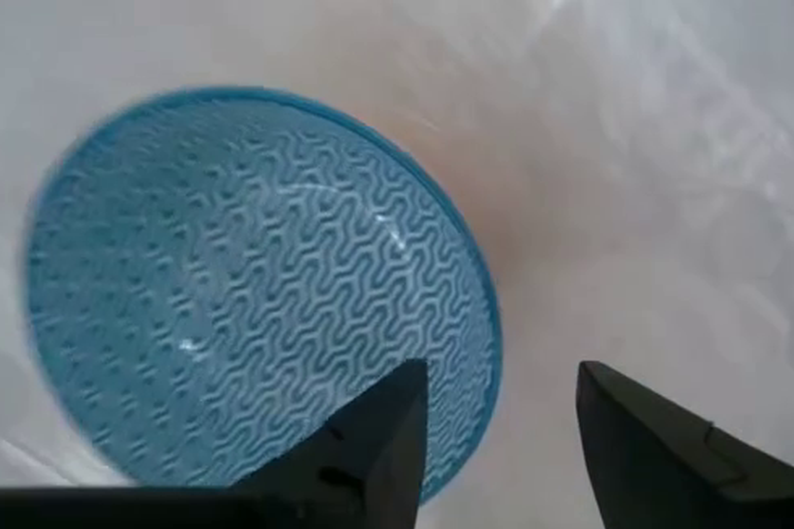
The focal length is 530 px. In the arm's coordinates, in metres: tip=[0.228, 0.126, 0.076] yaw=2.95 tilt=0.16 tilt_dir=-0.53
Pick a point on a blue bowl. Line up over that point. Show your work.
Blue bowl: at (202, 363)
Spot straight below the gripper: (511, 282)
Gap right in the picture: about -0.080 m
Gap up in the picture: about -0.009 m
Picture right, in the arm's axes = (cos(yaw), sin(yaw)) = (cos(2.95), sin(2.95)) = (-0.982, 0.190)
Picture up, in the arm's axes = (-sin(yaw), cos(yaw)) = (-0.190, -0.982)
Move = gap right * picture right + gap up * picture up = -0.080 * (-0.982, 0.190) + (-0.009) * (-0.190, -0.982) = (0.080, -0.006) m
Target = tip + move = (0.228, 0.126) + (0.080, -0.006) = (0.308, 0.120) m
Length of the move = sqrt(0.080^2 + (-0.006)^2) = 0.080 m
Lined up already (within 0.02 m)? 0.080 >= 0.02, so no
